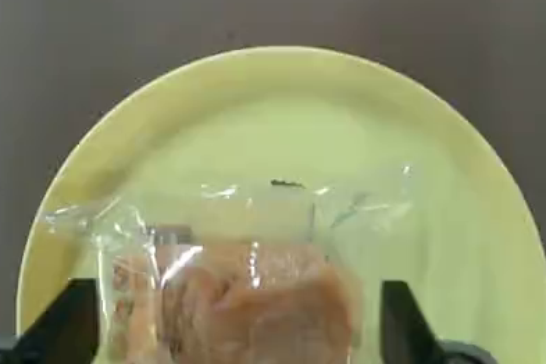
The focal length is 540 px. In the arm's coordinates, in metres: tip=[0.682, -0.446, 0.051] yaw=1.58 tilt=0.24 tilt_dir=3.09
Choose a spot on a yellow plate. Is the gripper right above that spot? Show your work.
Yellow plate: pixel (275, 111)
Where the gripper would land: (242, 293)
Offset right in the picture ≈ 0.010 m
Offset up in the picture ≈ 0.059 m
Picture right, in the arm's axes = (cos(yaw), sin(yaw)) = (cos(1.58), sin(1.58)) = (-0.009, 1.000)
Picture up, in the arm's axes = (-sin(yaw), cos(yaw)) = (-1.000, -0.009)
Move = offset right × picture right + offset up × picture up = 0.010 × (-0.009, 1.000) + 0.059 × (-1.000, -0.009) = (-0.059, 0.009) m
Target = tip + move = (0.682, -0.446) + (-0.059, 0.009) = (0.623, -0.437) m
Length of the move = √((-0.059)² + 0.009²) = 0.060 m
Lined up (within 0.02 m)? 0.060 ≥ 0.02, so no
